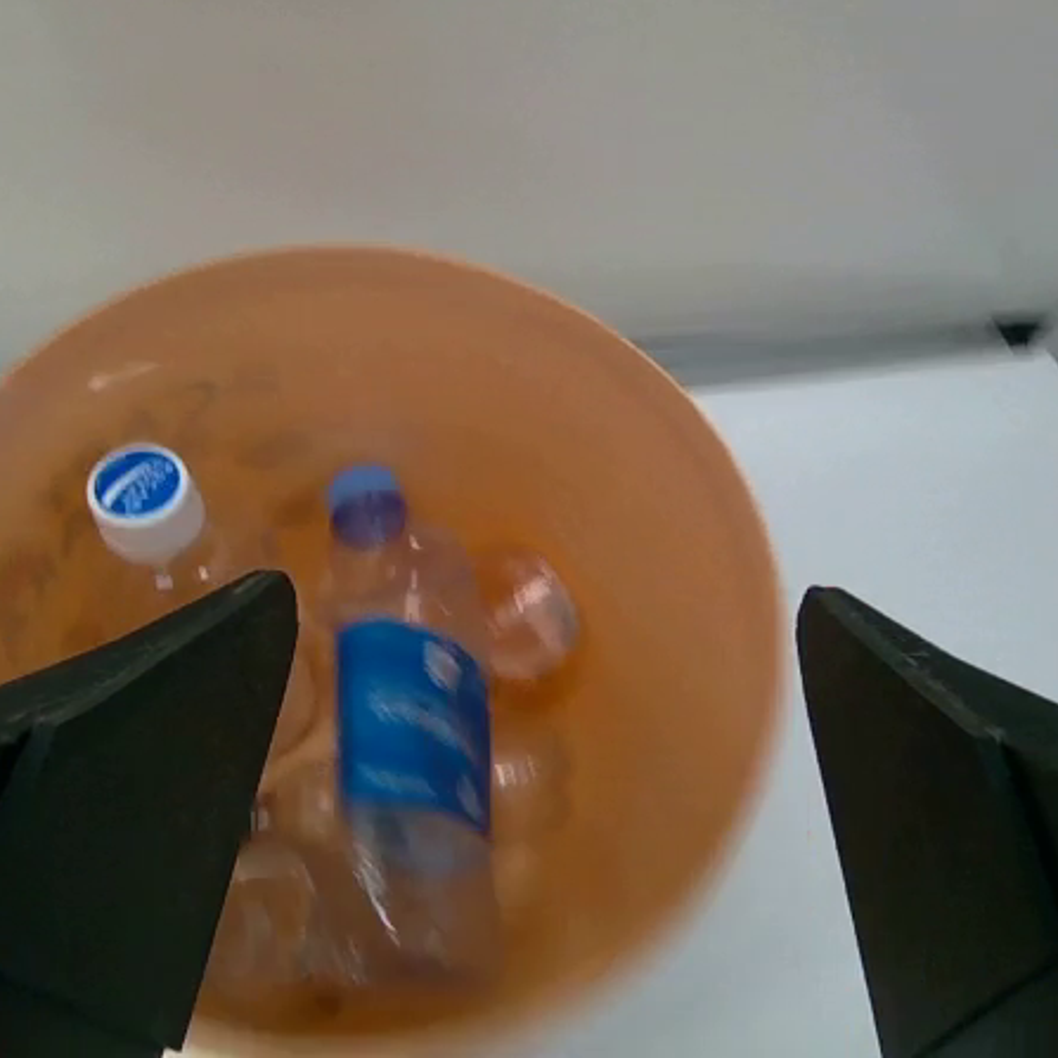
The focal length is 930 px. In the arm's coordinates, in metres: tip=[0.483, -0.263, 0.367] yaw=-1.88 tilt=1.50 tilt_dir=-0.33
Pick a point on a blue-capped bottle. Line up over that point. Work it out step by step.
Blue-capped bottle: pixel (420, 820)
Going straight down, the gripper lands at: (428, 839)
Error right in the picture ≈ -0.003 m
Error up in the picture ≈ 0.005 m
Picture right, in the arm's axes = (cos(yaw), sin(yaw)) = (cos(-1.88), sin(-1.88)) = (-0.304, -0.953)
Picture up, in the arm's axes = (-sin(yaw), cos(yaw)) = (0.953, -0.304)
Move = error right * picture right + error up * picture up = -0.003 * (-0.304, -0.953) + 0.005 * (0.953, -0.304) = (0.006, 0.001) m
New position = tip + move = (0.483, -0.263) + (0.006, 0.001) = (0.489, -0.262) m
Distance to move = sqrt(0.006^2 + 0.001^2) = 0.006 m
Lined up to begin with (within 0.02 m)? 0.006 < 0.02, so yes
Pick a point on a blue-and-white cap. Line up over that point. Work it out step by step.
Blue-and-white cap: pixel (145, 502)
Going straight down, the gripper lands at: (428, 839)
Error right in the picture ≈ -0.095 m
Error up in the picture ≈ 0.085 m
Picture right, in the arm's axes = (cos(yaw), sin(yaw)) = (cos(-1.88), sin(-1.88)) = (-0.304, -0.953)
Picture up, in the arm's axes = (-sin(yaw), cos(yaw)) = (0.953, -0.304)
Move = error right * picture right + error up * picture up = -0.095 * (-0.304, -0.953) + 0.085 * (0.953, -0.304) = (0.110, 0.065) m
New position = tip + move = (0.483, -0.263) + (0.110, 0.065) = (0.593, -0.198) m
Distance to move = sqrt(0.110^2 + 0.065^2) = 0.128 m
Lined up to begin with (within 0.02 m)? 0.128 >= 0.02, so no
